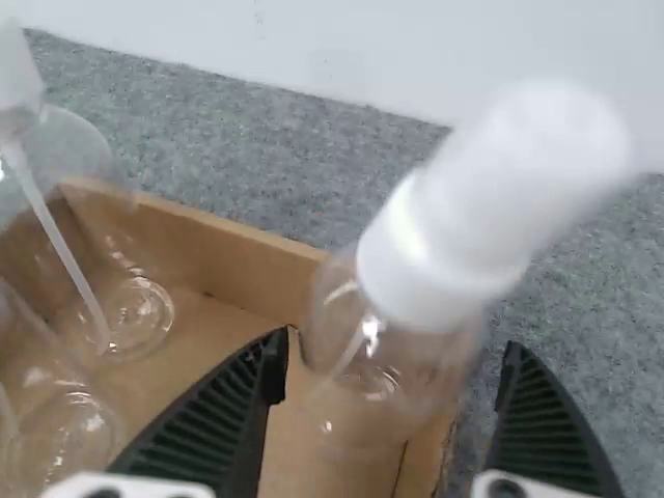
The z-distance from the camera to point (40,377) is 0.190 m.
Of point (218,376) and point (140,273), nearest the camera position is point (218,376).
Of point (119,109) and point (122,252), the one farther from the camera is point (119,109).
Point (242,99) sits 0.320 m from the camera.
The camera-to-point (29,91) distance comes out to 0.115 m.
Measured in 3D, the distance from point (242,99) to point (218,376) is 0.256 m.
